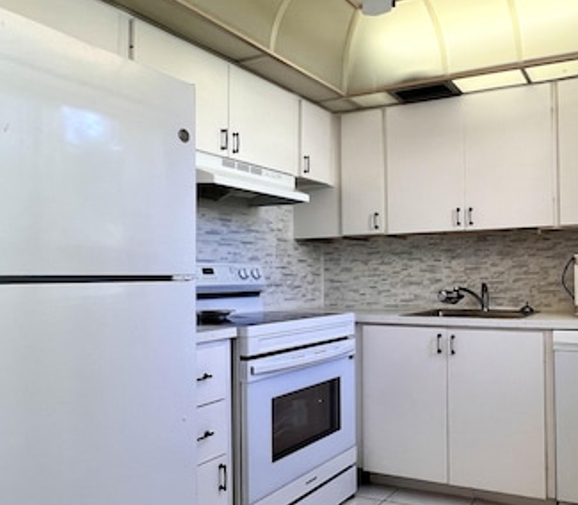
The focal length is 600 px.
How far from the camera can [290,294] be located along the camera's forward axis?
3.82 metres

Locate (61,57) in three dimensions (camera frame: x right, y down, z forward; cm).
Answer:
(-53, -46, 148)

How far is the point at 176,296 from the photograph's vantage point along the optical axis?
178 cm

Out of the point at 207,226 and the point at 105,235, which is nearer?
the point at 105,235

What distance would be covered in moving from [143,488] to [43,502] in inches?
11.8

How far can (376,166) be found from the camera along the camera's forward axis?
11.9 feet

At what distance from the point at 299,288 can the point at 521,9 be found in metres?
2.06

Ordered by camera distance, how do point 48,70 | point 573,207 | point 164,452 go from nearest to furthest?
point 48,70 < point 164,452 < point 573,207

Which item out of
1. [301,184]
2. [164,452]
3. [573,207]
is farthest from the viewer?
[301,184]

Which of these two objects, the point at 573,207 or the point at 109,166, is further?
the point at 573,207

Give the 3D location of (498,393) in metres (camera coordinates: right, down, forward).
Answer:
(1.03, 0.69, 2.81)

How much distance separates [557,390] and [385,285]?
4.64ft

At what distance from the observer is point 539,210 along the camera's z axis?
3100 millimetres

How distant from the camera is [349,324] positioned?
302 cm

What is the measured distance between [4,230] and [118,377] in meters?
0.47

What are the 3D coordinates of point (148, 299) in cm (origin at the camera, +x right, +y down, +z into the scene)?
(-38, 13, 169)

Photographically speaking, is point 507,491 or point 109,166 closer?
point 109,166

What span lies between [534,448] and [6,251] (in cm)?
242

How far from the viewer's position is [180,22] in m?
2.56

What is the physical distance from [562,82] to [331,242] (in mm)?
1735

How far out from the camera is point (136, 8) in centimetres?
244

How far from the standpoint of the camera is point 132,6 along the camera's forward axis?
242 centimetres

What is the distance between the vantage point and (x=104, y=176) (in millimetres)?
1573
